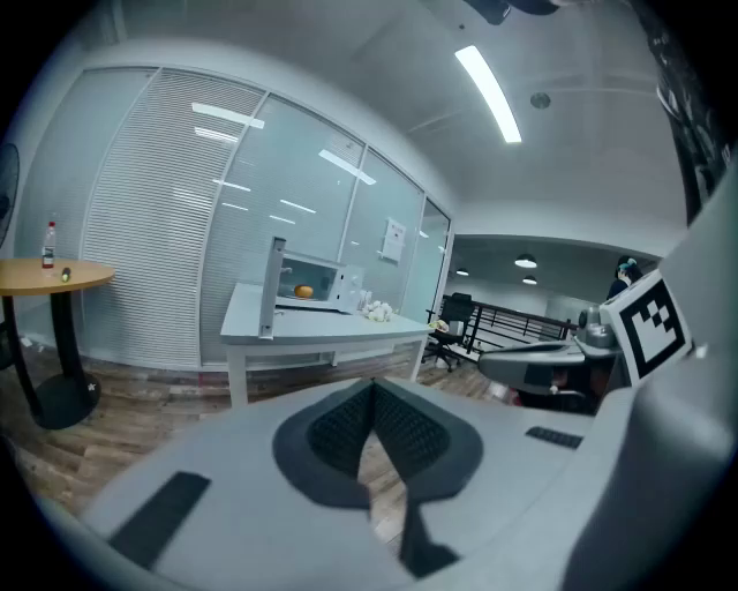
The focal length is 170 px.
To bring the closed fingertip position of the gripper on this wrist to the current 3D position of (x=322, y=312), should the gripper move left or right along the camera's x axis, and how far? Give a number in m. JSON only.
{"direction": "left", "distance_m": 0.243}

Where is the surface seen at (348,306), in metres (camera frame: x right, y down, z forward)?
(-0.110, 0.059, 0.883)

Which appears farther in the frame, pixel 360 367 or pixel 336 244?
pixel 360 367

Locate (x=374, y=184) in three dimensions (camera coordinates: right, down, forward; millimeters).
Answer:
(41, -1167, 1652)

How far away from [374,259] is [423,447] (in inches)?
72.62

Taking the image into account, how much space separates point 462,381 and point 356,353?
134.0 centimetres

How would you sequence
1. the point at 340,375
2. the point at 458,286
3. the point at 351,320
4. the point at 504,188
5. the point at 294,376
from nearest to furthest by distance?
the point at 351,320, the point at 294,376, the point at 340,375, the point at 504,188, the point at 458,286

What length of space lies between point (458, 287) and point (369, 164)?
4348 millimetres

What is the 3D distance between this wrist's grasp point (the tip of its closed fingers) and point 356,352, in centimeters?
193.5

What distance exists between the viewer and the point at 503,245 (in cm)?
365.8

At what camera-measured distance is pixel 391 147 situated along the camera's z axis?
169.3 cm

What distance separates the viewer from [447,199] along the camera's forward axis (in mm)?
2580

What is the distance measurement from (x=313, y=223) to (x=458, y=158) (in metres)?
2.759

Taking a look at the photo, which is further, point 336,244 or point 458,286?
point 458,286

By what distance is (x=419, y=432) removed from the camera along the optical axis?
0.220 ft

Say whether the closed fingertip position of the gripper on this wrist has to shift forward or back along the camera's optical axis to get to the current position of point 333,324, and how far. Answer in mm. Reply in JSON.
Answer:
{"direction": "forward", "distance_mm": 554}

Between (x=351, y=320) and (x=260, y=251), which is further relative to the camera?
(x=260, y=251)

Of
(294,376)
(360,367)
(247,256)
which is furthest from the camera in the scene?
(360,367)

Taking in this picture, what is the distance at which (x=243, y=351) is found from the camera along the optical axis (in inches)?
15.65

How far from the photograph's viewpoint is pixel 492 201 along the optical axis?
2364 mm

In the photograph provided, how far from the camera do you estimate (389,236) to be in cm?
192.0

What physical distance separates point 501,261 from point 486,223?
7.952 feet

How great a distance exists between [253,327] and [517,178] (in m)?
3.779

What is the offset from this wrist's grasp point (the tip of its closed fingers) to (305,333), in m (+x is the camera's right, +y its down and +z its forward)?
(-0.209, 0.064, 0.401)

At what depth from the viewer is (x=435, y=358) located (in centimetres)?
245.0

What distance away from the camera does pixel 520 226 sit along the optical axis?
200.0cm

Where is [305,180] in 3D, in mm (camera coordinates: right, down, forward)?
(-536, -942, 1235)
